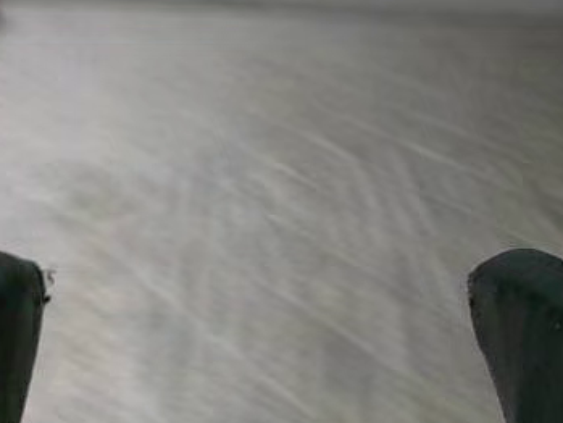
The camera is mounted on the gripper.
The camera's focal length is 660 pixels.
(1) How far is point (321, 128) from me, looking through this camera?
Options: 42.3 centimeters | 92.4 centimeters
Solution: 92.4 centimeters
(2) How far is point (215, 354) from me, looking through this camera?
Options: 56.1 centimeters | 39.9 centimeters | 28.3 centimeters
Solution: 56.1 centimeters
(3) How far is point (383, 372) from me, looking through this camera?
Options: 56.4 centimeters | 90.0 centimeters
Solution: 56.4 centimeters
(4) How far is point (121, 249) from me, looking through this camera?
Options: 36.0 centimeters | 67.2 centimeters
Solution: 67.2 centimeters
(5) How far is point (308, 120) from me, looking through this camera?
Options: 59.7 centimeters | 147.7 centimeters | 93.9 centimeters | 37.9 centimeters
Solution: 93.9 centimeters
